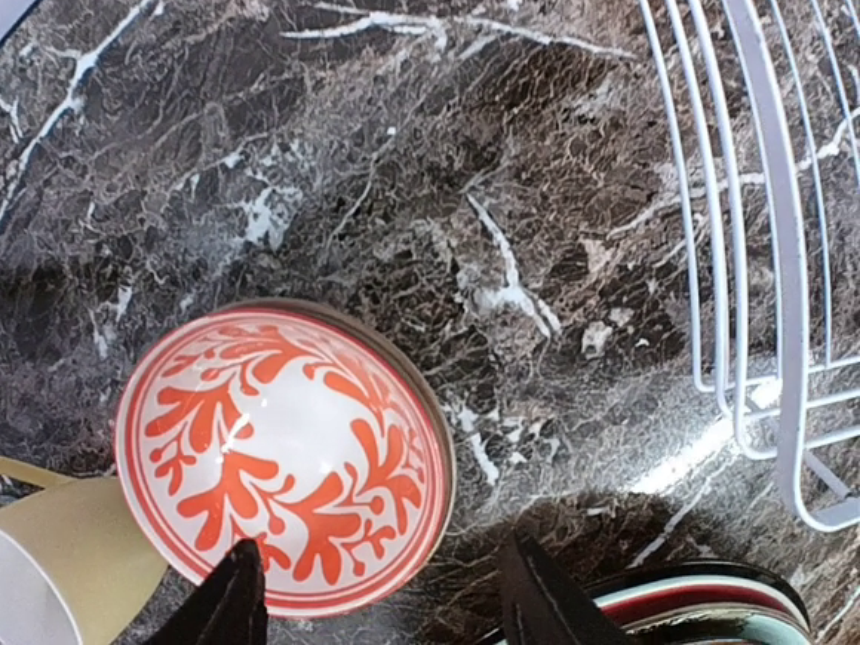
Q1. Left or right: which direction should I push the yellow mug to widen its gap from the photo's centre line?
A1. Left

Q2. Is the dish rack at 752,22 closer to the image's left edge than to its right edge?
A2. No

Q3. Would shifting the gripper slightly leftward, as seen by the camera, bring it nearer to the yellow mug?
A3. Yes

